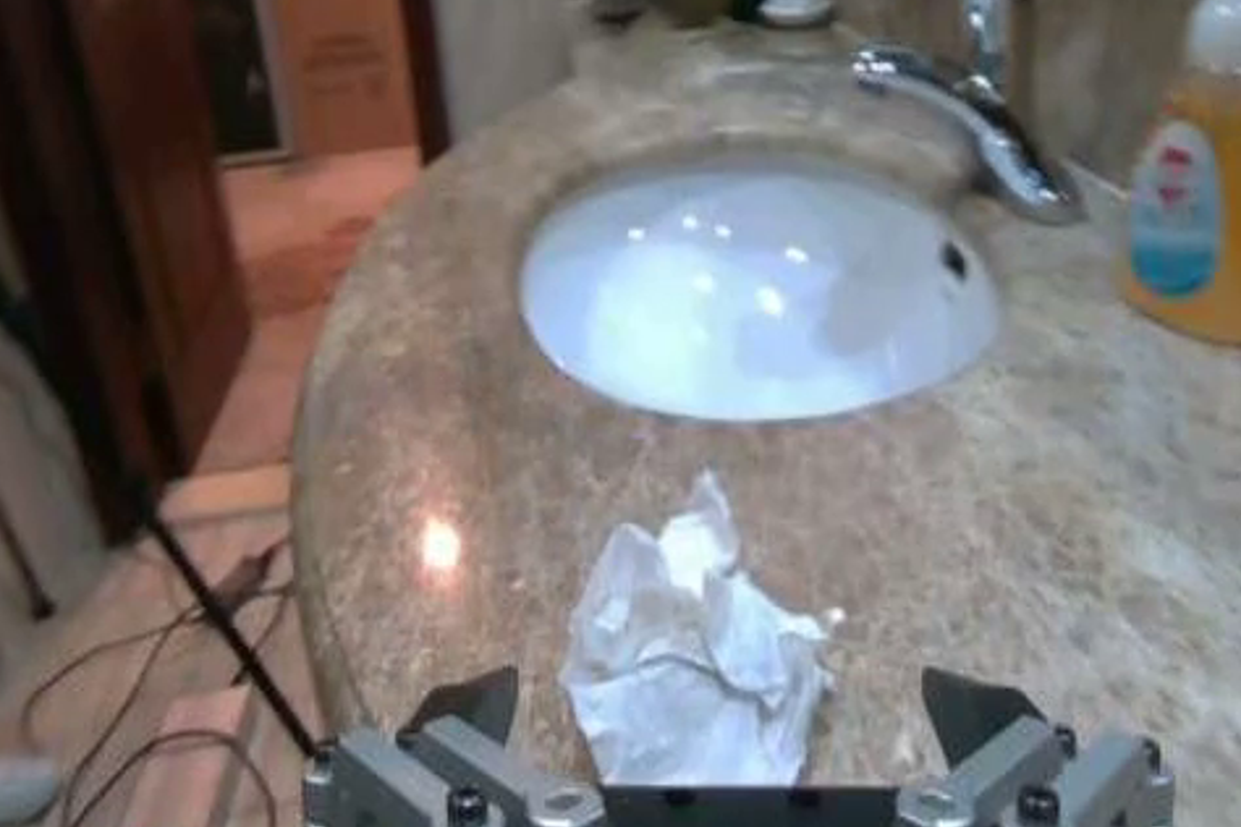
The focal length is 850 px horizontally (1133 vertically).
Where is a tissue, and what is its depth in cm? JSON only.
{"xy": [689, 679], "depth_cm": 27.8}
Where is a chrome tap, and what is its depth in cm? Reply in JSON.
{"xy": [980, 95], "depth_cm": 61.7}
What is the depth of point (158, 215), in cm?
196.3
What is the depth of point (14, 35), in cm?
153.2
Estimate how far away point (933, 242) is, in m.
0.612
